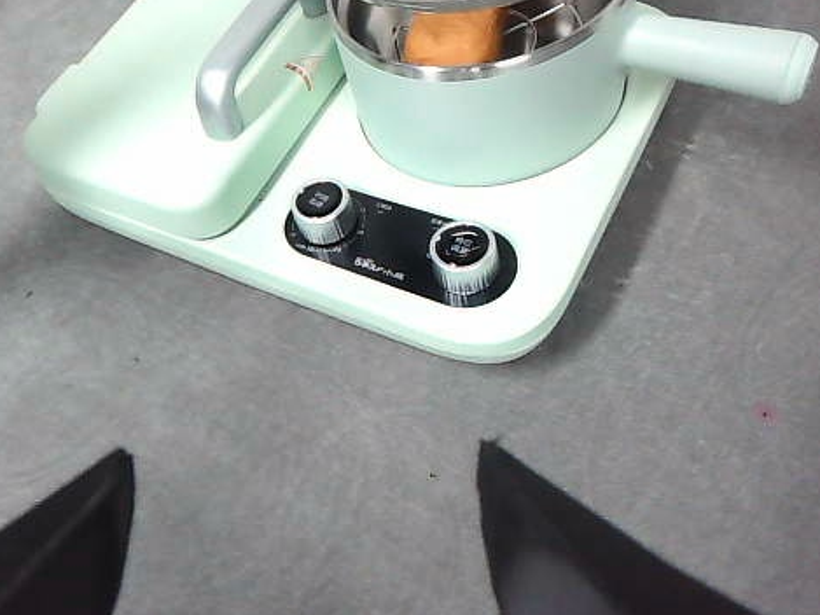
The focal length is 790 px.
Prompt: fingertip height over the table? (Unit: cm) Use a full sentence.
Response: The tool tip's height over the table is 28.1 cm.

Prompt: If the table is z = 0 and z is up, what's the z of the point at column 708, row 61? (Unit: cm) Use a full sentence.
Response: Measured up from the table, the point at column 708, row 61 is at 11.3 cm.

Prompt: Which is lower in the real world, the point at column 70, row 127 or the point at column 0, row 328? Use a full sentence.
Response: Of the point at column 70, row 127 and the point at column 0, row 328, the point at column 0, row 328 is lower.

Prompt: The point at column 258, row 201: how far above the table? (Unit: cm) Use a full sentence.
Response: The point at column 258, row 201 is 5.6 cm above the table.

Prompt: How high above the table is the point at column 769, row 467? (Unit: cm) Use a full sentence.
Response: The point at column 769, row 467 is 0.0 cm above the table.

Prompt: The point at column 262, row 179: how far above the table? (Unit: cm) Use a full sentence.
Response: The point at column 262, row 179 is 6.4 cm above the table.

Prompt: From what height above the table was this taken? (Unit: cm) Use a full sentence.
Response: The lens's height over the table is 39.6 cm.

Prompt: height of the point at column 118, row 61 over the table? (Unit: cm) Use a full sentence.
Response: Relative to the table, the height of the point at column 118, row 61 is 8.7 cm.

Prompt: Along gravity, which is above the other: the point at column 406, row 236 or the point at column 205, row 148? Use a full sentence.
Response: Of the point at column 406, row 236 and the point at column 205, row 148, the point at column 205, row 148 is higher.

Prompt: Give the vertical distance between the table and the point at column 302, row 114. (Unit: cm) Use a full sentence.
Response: Relative to the table, the height of the point at column 302, row 114 is 6.9 cm.

